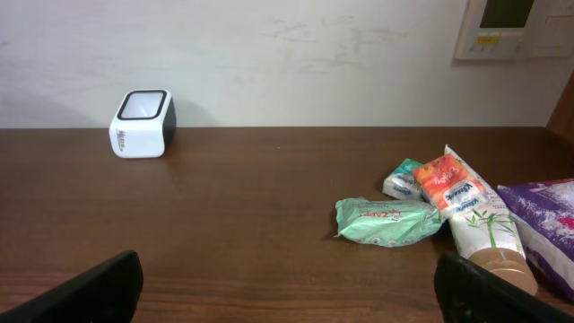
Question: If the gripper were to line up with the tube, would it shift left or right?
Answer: right

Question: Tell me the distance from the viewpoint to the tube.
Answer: approx. 29.9cm

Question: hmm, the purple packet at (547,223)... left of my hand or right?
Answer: right

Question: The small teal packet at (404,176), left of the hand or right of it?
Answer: right

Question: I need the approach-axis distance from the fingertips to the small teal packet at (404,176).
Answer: approx. 28.8cm

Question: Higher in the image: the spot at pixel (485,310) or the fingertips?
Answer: the fingertips

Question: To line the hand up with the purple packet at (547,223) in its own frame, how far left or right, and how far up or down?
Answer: 25.9cm to the right; 10.4cm down

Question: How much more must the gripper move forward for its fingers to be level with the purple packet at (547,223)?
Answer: approx. 16.4cm

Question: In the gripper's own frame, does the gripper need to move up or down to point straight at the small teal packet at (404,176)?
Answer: down

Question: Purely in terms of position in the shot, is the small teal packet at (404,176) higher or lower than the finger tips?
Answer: higher

